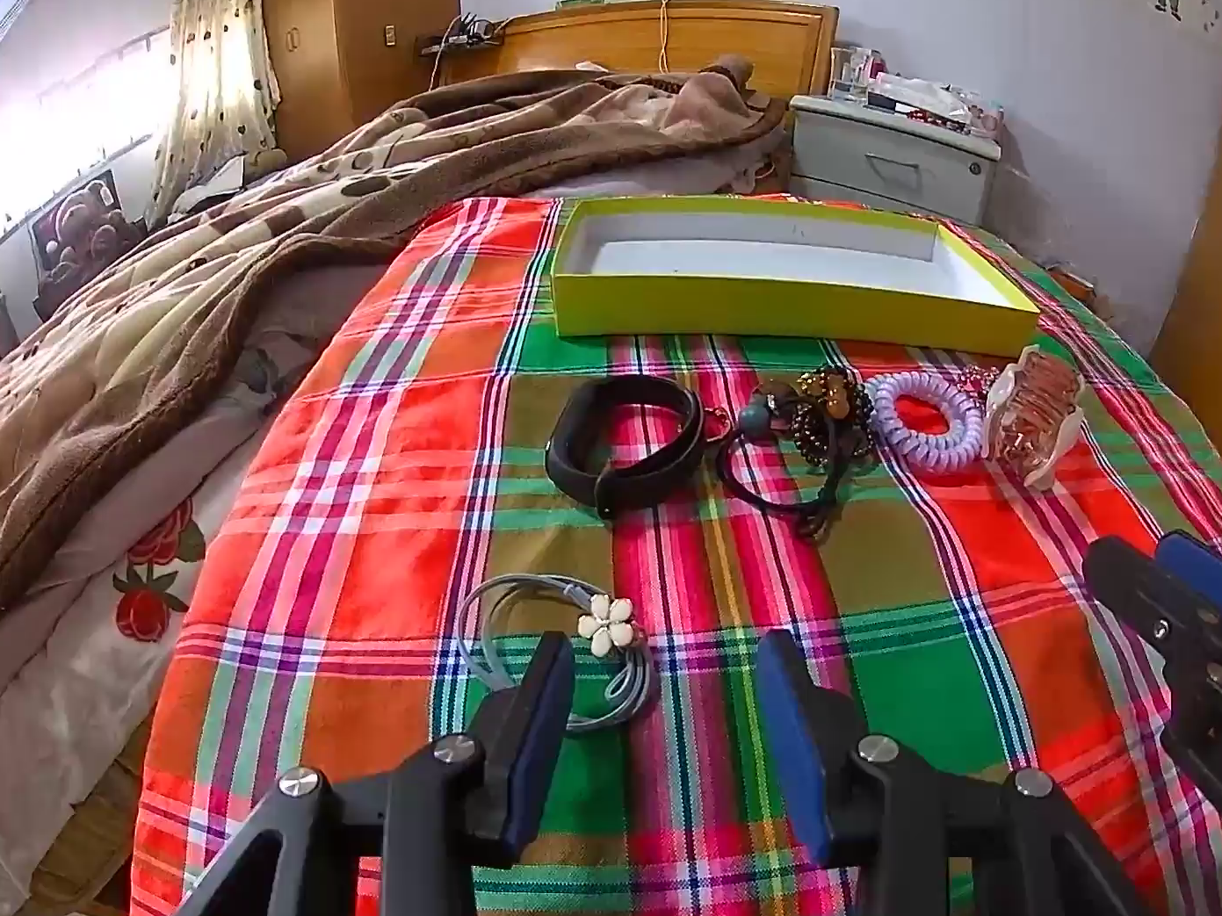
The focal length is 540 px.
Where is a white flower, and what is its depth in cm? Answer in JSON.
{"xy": [610, 629], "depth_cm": 14.1}
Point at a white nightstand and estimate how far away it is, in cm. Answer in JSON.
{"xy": [858, 153], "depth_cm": 79.2}
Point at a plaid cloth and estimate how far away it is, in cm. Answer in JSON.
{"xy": [663, 906], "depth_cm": 10.0}
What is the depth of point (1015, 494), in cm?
19.2
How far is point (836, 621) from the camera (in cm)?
15.4
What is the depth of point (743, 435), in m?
0.211
